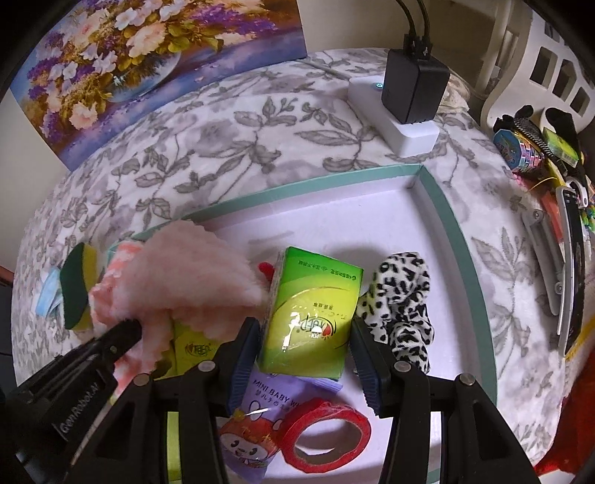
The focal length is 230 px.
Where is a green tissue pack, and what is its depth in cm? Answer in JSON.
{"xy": [312, 312], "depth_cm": 10.8}
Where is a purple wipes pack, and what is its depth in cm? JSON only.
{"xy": [257, 420], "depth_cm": 11.1}
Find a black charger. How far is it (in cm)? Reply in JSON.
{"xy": [409, 93], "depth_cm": 13.2}
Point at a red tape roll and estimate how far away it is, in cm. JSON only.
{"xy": [327, 436], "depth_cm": 12.7}
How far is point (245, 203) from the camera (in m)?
0.17
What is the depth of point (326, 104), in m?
0.22
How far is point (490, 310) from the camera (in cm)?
13.8
